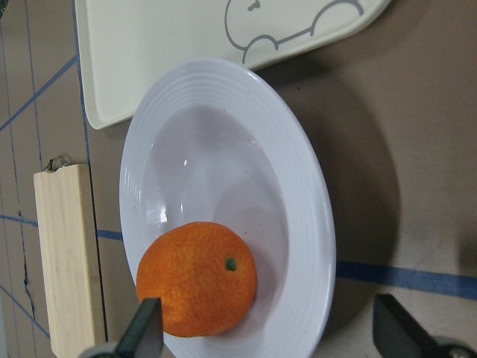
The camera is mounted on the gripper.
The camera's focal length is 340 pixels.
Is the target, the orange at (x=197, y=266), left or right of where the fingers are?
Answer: left
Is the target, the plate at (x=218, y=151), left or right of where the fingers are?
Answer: left
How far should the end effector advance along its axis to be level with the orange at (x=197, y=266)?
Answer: 3.6 cm
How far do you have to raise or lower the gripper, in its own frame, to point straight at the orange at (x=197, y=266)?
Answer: up by 0.6 cm
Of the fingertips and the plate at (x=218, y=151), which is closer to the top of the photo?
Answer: the plate at (x=218, y=151)
